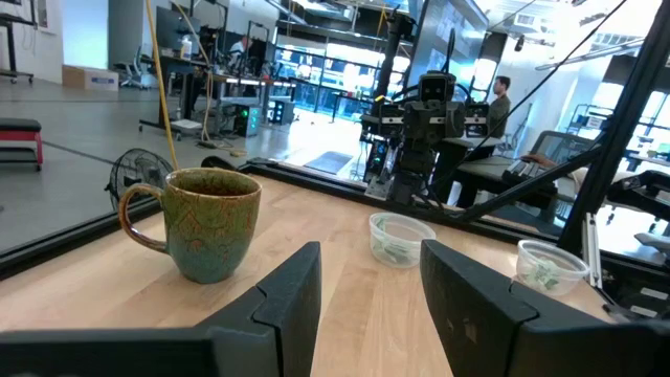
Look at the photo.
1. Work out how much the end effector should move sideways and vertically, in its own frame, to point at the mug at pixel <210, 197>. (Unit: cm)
left by 13.9 cm and down by 6.6 cm
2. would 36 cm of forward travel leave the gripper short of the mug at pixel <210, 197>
nope
